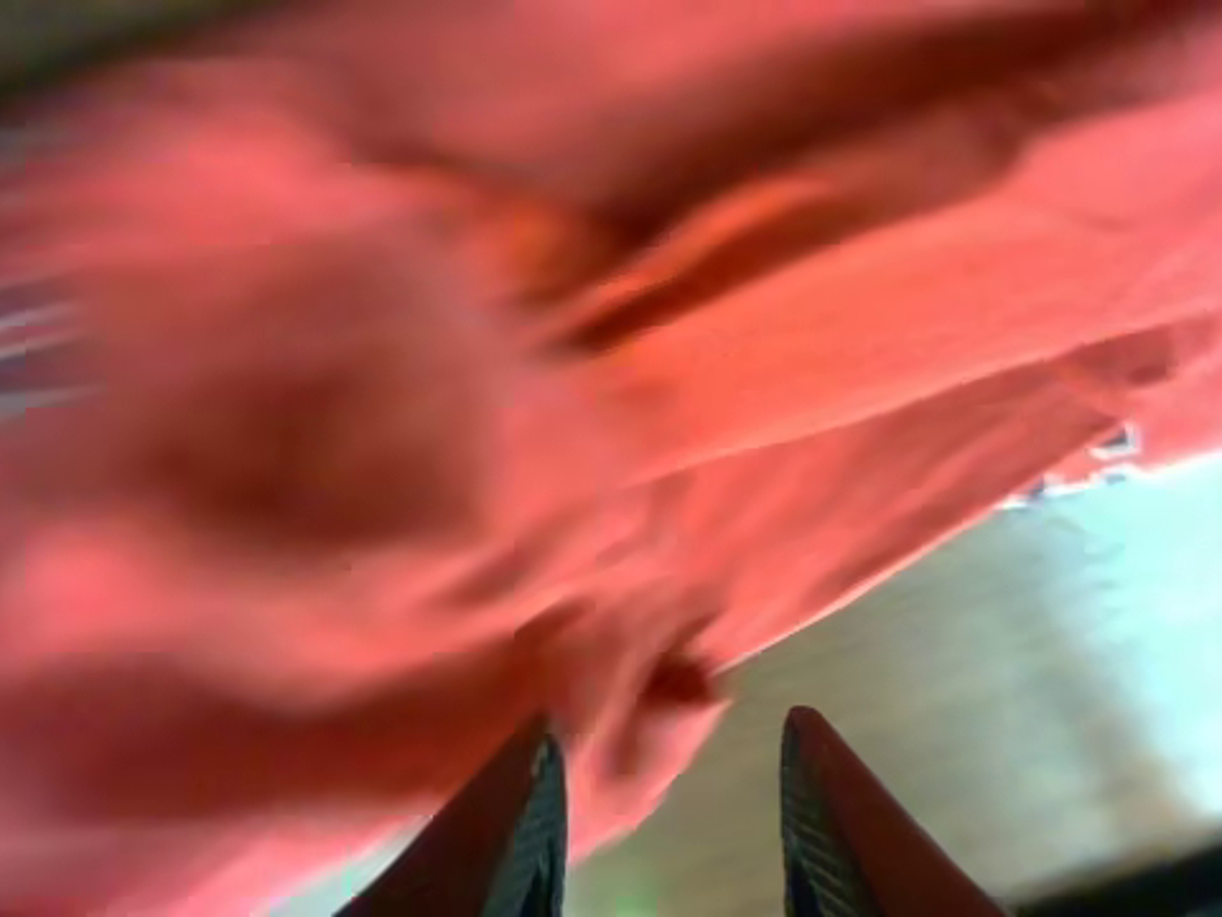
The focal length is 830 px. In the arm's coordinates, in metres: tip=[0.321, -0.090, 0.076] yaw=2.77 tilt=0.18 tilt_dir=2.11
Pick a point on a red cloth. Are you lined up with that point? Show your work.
Red cloth: pixel (612, 304)
Where the gripper would land: (628, 476)
Offset right in the picture ≈ -0.002 m
Offset up in the picture ≈ 0.033 m
Picture right, in the arm's axes = (cos(yaw), sin(yaw)) = (cos(2.77), sin(2.77)) = (-0.932, 0.363)
Picture up, in the arm's axes = (-sin(yaw), cos(yaw)) = (-0.363, -0.932)
Move = offset right × picture right + offset up × picture up = -0.002 × (-0.932, 0.363) + 0.033 × (-0.363, -0.932) = (-0.010, -0.031) m
New position = tip + move = (0.321, -0.090) + (-0.010, -0.031) = (0.311, -0.121) m
Distance to move = √((-0.010)² + (-0.031)²) = 0.033 m
Lined up (within 0.02 m)? 0.033 ≥ 0.02, so no
